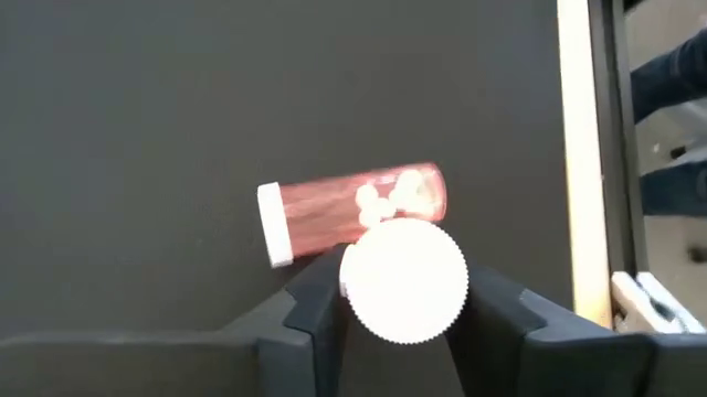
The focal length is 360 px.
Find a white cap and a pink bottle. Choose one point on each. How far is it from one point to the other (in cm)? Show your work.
White cap: pixel (271, 205), depth: about 11.9 cm
Pink bottle: pixel (317, 214), depth: about 12.0 cm
Gap in the image plane: about 1.6 cm
Depth gap = 12.0 - 11.9 = 0.1 cm
Distance = sqrt(gap in the image plane^2 + depth gap^2) = sqrt(1.6^2 + 0.1^2) = 1.6 cm
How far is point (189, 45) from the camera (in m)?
0.141
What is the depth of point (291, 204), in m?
0.119
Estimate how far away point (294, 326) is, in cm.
6.1
